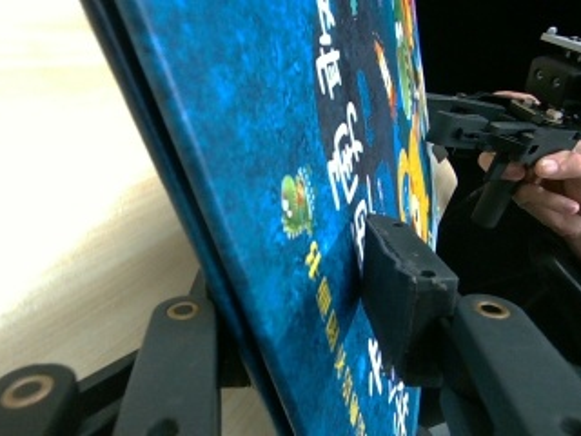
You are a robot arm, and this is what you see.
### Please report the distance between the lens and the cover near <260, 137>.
2.7 in

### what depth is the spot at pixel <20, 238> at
4.9 in

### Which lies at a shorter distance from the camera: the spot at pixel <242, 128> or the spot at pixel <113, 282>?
the spot at pixel <242, 128>

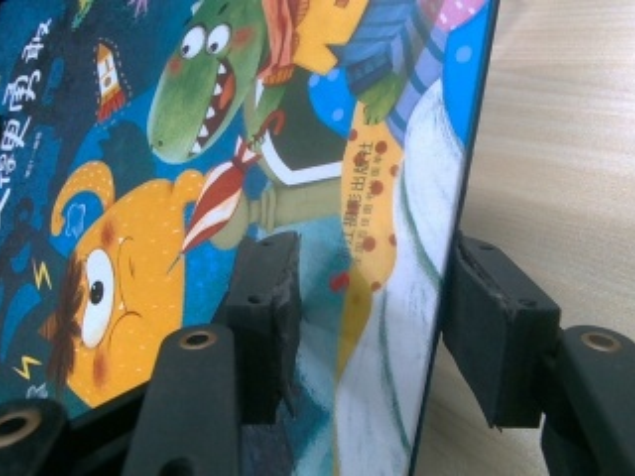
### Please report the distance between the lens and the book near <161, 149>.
5.9 in

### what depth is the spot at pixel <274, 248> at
3.5 in

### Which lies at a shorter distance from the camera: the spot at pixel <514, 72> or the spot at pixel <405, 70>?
the spot at pixel <405, 70>

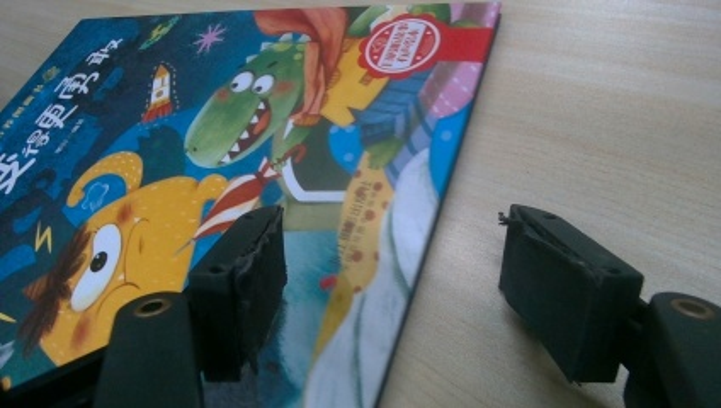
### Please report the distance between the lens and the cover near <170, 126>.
7.1 in

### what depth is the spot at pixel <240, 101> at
6.8 in

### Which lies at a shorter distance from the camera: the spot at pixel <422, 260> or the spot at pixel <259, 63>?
the spot at pixel <422, 260>

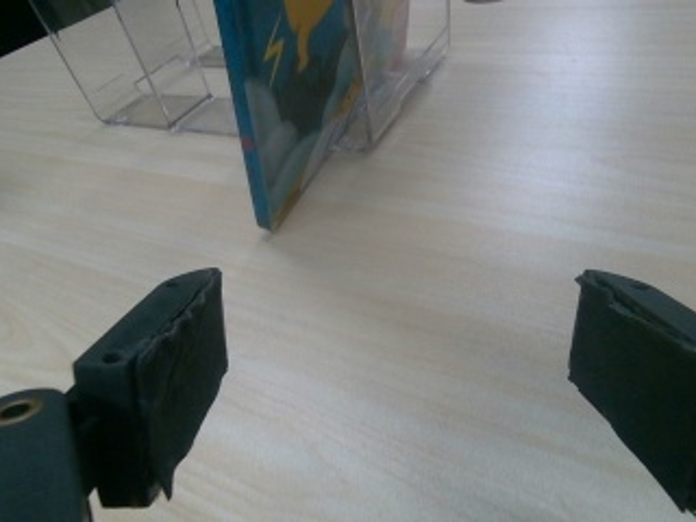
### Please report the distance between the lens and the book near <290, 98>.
8.4 in

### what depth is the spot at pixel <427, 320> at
7.3 in

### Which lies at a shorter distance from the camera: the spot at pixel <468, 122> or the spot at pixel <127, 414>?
the spot at pixel <127, 414>

